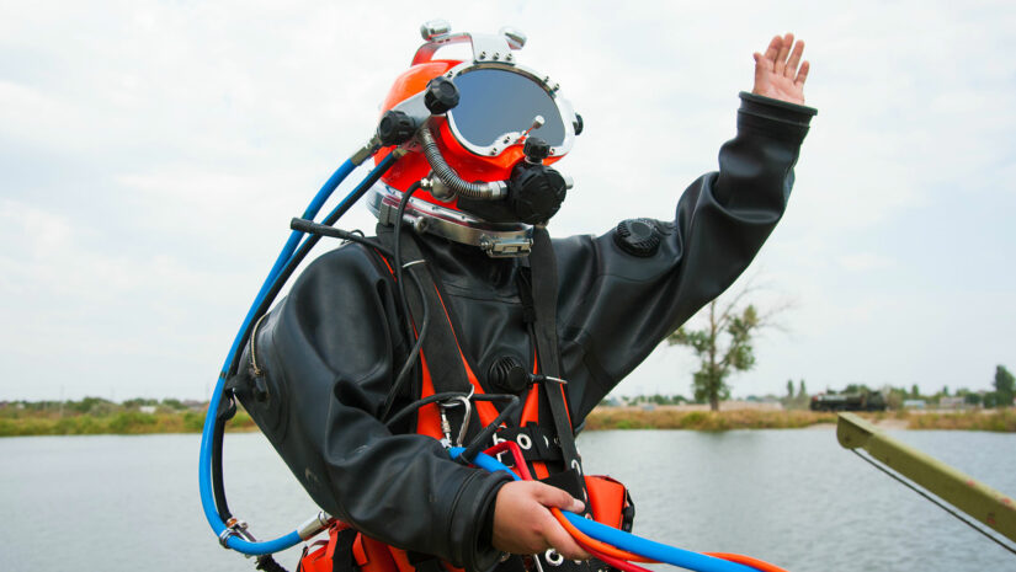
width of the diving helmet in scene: 32 cm.
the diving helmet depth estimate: 153 cm.
